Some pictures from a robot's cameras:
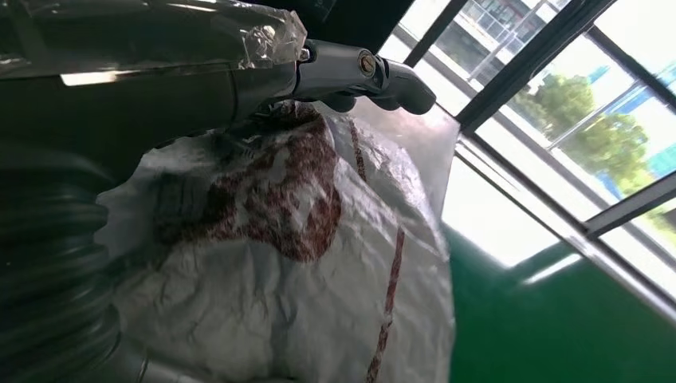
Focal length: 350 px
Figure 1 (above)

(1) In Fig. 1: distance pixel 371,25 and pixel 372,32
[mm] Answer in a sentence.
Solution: Measured point to point, pixel 371,25 and pixel 372,32 are 6 mm apart.
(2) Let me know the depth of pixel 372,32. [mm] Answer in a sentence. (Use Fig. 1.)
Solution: The distance between the lens and pixel 372,32 is 324 mm.
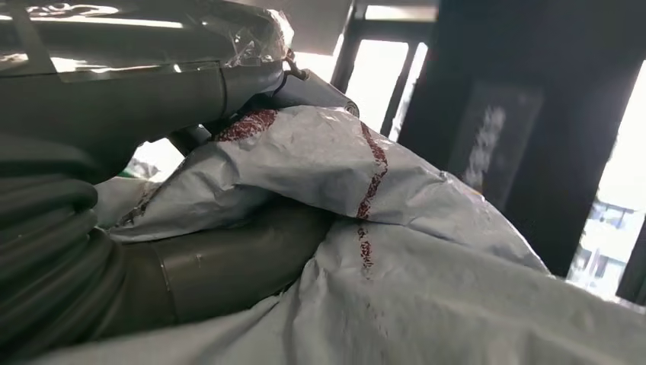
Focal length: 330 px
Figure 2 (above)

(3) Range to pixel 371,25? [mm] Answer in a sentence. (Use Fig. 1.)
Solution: Pixel 371,25 appears at a camera distance of 322 mm.
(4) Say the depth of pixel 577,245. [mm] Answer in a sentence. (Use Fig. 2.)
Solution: Pixel 577,245 lies at roughly 232 mm from the camera.
